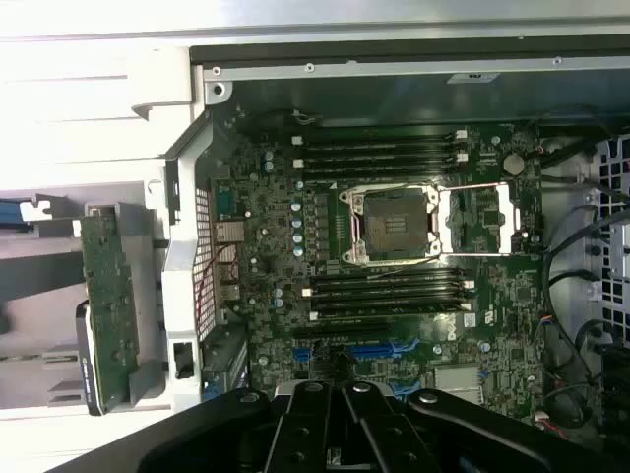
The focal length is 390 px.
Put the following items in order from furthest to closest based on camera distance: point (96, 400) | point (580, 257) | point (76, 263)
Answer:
point (580, 257) > point (76, 263) > point (96, 400)

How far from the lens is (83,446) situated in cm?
37.6

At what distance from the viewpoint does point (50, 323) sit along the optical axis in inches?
14.37

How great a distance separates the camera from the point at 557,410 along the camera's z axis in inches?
14.61

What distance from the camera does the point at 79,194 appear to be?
365mm

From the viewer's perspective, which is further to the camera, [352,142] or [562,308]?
[562,308]

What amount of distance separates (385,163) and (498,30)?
0.175 m

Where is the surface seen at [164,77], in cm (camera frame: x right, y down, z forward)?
(-7.9, -8.7, 20.3)

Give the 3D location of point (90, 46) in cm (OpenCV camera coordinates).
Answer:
(-21.4, -18.6, 36.6)

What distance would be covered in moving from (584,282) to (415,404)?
1.228ft

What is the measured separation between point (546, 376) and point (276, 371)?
0.859ft

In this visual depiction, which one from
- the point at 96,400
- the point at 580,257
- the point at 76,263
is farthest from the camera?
the point at 580,257

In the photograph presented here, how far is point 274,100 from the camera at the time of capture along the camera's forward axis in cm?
25.5

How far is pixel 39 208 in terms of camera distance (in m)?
0.246

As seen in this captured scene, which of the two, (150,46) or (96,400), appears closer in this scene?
(96,400)

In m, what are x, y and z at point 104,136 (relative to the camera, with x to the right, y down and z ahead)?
(-0.201, -0.100, 0.369)

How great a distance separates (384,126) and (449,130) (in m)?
0.060

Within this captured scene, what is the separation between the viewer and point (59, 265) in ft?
1.071

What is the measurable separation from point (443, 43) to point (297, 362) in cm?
28.3

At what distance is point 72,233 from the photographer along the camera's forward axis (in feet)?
1.193

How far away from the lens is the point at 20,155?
368 millimetres

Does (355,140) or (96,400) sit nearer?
(96,400)

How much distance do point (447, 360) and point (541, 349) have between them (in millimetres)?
94
